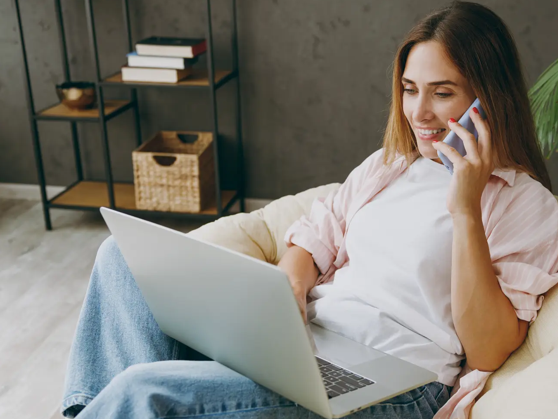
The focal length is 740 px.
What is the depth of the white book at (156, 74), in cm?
276.8
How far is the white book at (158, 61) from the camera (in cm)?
274.8
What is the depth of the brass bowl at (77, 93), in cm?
295.3
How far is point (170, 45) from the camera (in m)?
2.732
